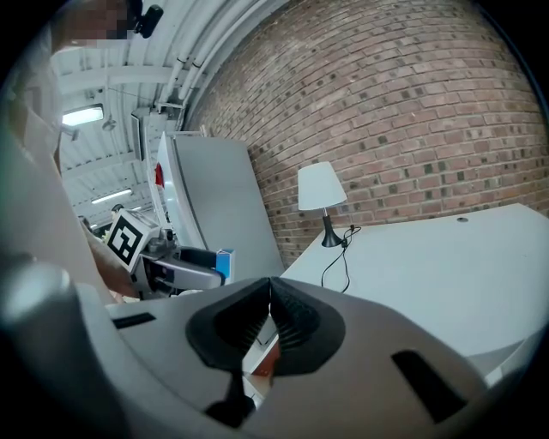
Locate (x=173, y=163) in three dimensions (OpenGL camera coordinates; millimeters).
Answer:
(-482, 256, -510)

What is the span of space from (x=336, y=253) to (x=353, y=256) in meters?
0.075

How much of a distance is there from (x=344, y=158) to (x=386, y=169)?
215mm

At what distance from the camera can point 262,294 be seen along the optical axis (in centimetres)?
9.4

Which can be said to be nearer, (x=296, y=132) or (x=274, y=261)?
(x=296, y=132)

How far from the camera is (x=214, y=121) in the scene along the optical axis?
44.93 inches

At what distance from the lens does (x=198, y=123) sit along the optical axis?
53.16 inches

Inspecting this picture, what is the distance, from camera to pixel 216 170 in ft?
2.277

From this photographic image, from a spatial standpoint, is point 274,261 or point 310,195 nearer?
point 310,195

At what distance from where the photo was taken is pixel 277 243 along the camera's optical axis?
109.6 centimetres

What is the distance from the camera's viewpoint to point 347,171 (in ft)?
1.963

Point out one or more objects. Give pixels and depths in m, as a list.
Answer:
- box [224,261]: 0.168 m

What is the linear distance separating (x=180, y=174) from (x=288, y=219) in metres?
0.725

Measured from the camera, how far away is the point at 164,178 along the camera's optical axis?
23.94 inches

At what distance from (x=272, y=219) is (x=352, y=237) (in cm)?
62.6

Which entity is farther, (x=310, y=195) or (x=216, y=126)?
(x=216, y=126)

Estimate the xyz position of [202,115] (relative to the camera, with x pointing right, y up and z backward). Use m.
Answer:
(-0.892, 1.259, -1.251)

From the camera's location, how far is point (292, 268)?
492 millimetres
